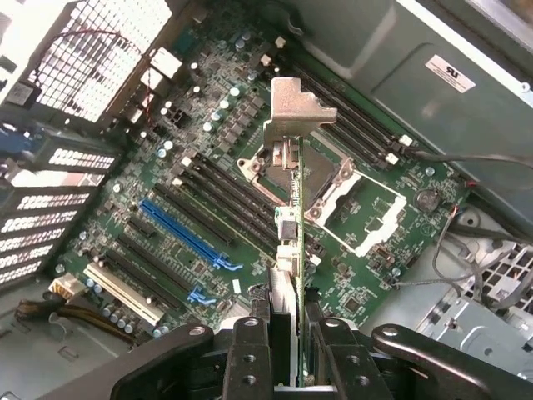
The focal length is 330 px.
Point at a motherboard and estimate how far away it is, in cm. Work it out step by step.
Position in the image: (175, 241)
Edges: (135, 129), (372, 311)
Span in the image = √((372 - 135)² + (311 - 129)²) = 299 px
Actual span ≈ 28.9 cm
Distance from the camera = focal length × actual span / span in the image = 330 × 28.9 / 299 = 31.9 cm
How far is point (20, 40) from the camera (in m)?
0.164
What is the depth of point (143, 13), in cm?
24.1
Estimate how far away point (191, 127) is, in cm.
31.3
